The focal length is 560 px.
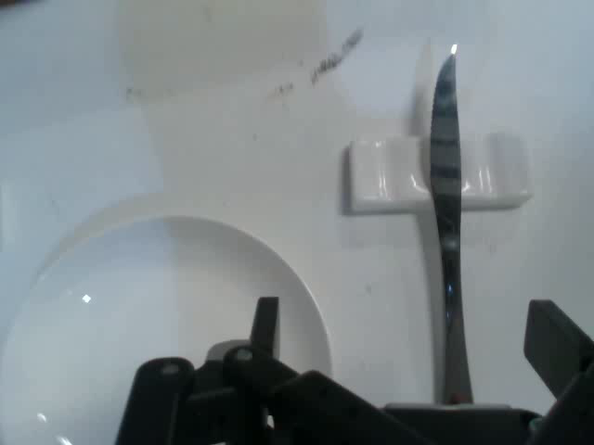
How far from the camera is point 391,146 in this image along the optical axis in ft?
1.081

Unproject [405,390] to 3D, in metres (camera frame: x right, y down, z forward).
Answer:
(0.061, 0.097, 0.323)

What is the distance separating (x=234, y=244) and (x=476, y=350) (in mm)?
152

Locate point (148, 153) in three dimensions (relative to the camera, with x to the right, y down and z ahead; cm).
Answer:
(-9.3, -4.3, 34.9)

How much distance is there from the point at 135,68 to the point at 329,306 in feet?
0.633

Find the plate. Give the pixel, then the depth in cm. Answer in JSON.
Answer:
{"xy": [139, 315], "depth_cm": 32.6}

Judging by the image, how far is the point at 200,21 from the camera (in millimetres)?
362

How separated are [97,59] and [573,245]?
0.313m

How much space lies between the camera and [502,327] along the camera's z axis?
32.7cm

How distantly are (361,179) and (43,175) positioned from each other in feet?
0.639

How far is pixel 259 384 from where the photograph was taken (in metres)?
0.119

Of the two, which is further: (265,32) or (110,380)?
(265,32)

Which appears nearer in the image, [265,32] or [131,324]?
[131,324]

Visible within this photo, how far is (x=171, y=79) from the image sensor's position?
35.7 centimetres

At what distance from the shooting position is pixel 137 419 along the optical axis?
4.07 inches

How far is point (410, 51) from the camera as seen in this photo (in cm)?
35.5

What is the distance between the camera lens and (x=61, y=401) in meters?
0.312
